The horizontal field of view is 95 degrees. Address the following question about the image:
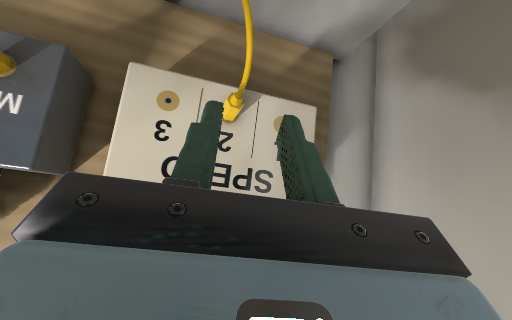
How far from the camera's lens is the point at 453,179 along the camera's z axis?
0.729 feet

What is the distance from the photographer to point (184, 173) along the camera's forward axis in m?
0.087

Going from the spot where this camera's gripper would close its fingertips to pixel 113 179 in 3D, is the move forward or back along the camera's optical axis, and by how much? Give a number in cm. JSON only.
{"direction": "back", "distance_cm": 8.9}

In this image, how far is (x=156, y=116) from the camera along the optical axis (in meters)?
0.193

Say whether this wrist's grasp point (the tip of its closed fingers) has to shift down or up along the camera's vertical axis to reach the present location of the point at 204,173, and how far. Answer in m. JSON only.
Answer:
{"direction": "down", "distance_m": 0.030}

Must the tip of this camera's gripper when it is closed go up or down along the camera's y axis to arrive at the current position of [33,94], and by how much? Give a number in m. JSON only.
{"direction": "up", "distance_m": 0.023}

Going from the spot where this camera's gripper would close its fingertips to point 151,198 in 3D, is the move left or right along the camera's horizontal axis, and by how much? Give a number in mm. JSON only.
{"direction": "left", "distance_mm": 24}

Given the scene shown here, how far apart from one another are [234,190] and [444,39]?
278 mm

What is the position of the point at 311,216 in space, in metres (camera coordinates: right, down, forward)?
(0.016, 0.016, 0.067)

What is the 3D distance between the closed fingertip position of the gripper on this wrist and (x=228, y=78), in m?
0.142

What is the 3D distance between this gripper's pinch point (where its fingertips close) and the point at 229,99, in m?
0.041

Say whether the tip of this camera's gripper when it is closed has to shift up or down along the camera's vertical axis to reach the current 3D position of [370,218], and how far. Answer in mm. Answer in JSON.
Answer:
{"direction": "down", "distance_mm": 42}

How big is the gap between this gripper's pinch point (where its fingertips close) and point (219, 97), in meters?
0.073

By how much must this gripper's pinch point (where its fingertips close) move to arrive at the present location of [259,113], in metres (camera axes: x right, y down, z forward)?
(0.006, -0.019, 0.068)

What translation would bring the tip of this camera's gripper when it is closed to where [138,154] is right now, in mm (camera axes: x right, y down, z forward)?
(-90, 20, 34)

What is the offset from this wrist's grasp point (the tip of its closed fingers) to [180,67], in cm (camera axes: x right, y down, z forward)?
(-8.0, -7.7, 10.6)

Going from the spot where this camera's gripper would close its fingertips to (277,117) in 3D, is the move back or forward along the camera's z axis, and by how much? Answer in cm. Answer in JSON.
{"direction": "forward", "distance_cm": 7.2}

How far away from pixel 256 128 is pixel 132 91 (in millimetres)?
107

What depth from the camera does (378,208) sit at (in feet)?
0.995

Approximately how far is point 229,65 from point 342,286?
26.6 cm
